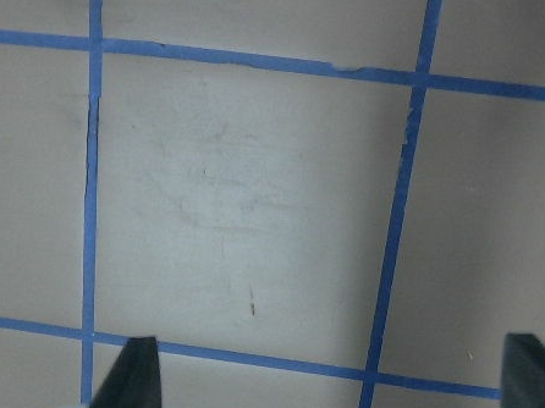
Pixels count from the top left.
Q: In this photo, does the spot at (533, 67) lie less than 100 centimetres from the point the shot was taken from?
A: Yes
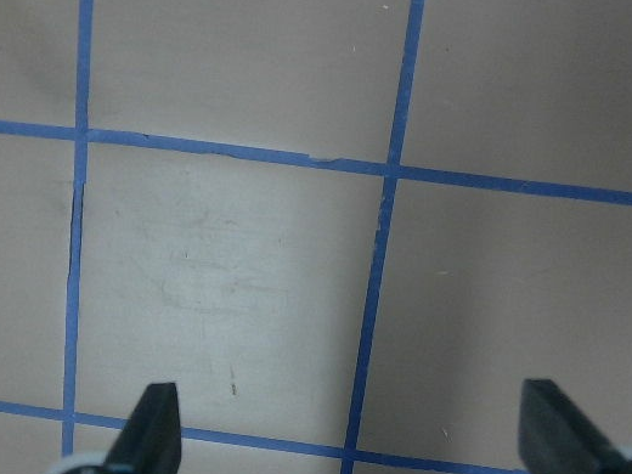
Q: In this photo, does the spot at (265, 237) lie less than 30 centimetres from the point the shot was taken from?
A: No
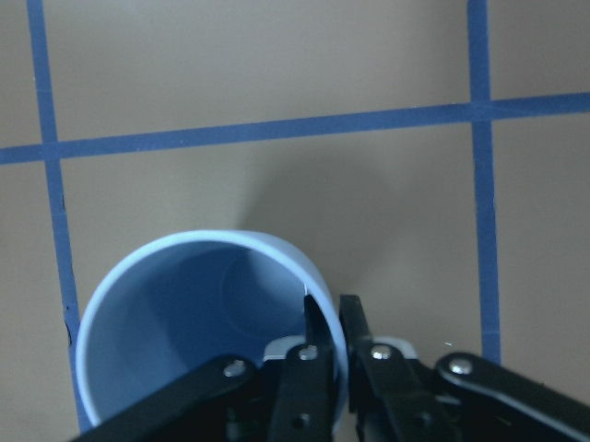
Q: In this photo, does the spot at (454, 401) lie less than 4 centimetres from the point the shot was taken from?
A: No
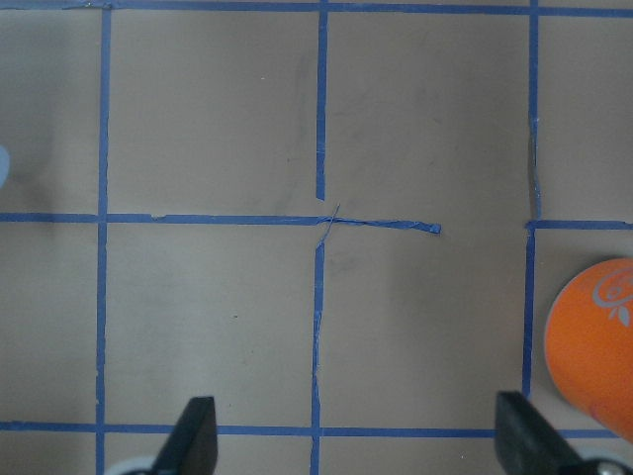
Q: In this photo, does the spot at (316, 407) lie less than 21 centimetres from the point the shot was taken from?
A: No
